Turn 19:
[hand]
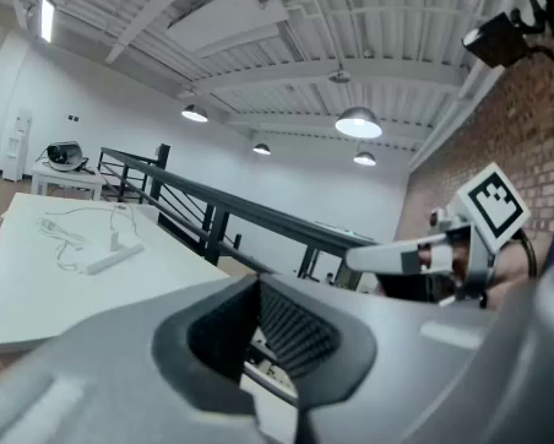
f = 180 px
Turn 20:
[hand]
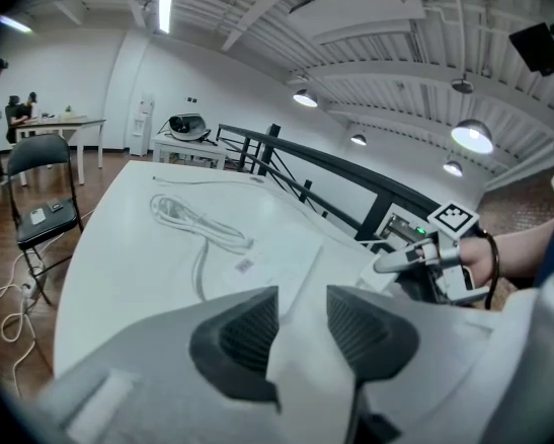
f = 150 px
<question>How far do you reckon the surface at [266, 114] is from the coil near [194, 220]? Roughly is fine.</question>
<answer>4.1 m</answer>
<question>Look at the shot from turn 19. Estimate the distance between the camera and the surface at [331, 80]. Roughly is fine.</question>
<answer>1.6 m</answer>
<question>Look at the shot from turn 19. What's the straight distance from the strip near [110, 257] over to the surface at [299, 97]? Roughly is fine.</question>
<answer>3.8 m</answer>
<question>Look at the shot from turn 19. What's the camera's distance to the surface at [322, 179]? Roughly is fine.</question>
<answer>5.1 m</answer>
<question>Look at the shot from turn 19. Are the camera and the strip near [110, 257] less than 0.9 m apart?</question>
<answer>Yes</answer>
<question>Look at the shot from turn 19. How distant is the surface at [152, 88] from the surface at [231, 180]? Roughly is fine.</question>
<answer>3.6 m</answer>
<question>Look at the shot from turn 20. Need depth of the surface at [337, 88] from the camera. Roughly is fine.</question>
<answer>2.7 m</answer>
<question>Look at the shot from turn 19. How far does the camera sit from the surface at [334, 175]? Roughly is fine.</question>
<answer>5.0 m</answer>
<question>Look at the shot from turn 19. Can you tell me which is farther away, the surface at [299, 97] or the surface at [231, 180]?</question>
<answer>The surface at [231, 180]</answer>
